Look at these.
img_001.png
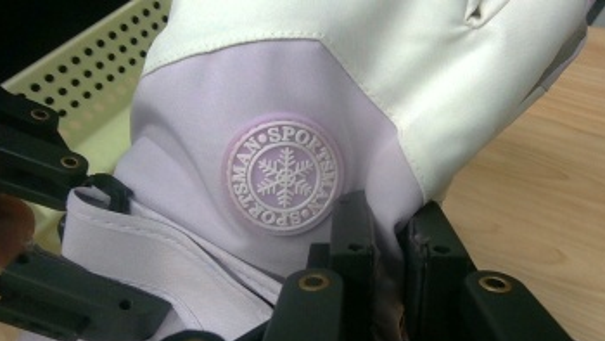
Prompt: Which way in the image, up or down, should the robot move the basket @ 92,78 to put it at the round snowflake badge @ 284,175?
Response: down

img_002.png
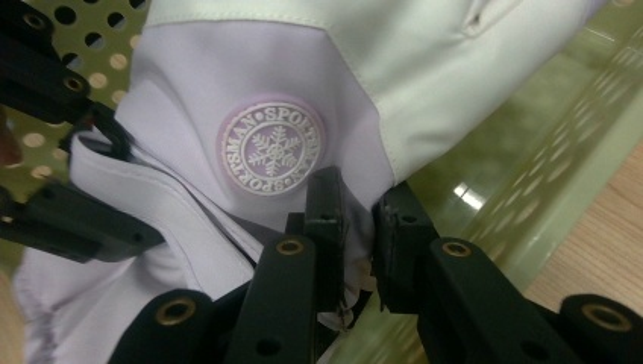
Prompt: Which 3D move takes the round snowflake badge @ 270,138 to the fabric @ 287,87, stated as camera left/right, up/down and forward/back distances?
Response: right by 0.005 m; up by 0.012 m; back by 0.005 m

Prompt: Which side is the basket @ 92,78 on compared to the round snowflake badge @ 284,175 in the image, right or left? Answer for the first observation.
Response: left

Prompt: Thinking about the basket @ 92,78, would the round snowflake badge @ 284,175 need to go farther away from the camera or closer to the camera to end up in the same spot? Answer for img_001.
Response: farther

